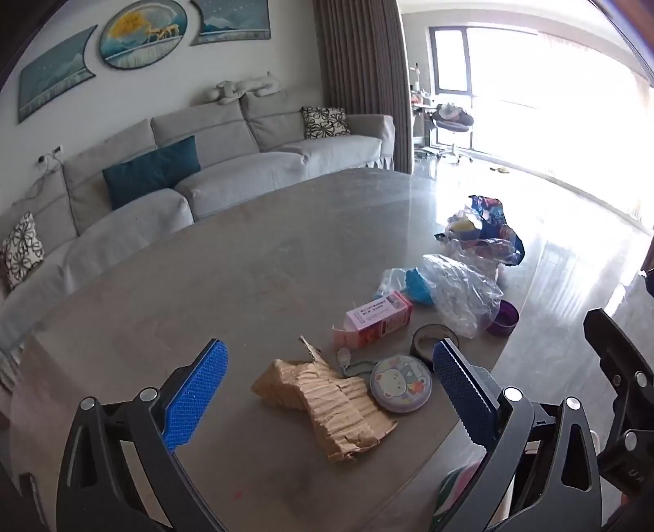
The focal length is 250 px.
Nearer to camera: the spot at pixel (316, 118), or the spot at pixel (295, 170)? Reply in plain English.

The spot at pixel (295, 170), it seems.

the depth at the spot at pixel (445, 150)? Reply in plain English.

The camera is 2904 millimeters from the spot at pixel (445, 150).

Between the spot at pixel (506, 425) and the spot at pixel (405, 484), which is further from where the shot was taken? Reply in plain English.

The spot at pixel (405, 484) is the more distant one.

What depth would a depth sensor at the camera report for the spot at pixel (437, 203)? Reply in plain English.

About 521 millimeters from the camera.

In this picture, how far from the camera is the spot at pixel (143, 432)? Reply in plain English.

The depth is 44 millimeters.

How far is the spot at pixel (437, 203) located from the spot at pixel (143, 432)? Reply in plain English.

~600 millimeters

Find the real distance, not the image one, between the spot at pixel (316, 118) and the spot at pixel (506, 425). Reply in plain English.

My estimate is 2200 millimeters.

